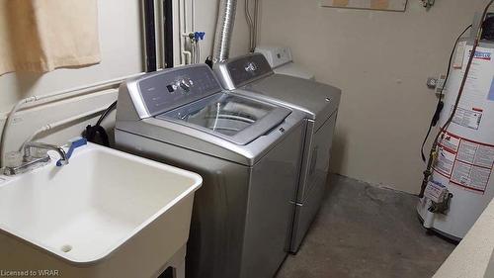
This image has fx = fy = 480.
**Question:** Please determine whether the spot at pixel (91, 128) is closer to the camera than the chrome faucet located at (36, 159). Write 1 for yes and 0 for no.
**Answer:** 0

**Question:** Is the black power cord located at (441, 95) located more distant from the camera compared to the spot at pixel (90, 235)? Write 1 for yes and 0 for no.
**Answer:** 1

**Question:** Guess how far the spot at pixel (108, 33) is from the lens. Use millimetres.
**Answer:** 1955

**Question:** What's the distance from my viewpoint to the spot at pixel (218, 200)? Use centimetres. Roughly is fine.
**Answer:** 180

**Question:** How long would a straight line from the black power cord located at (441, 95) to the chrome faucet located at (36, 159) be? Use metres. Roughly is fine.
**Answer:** 2.25

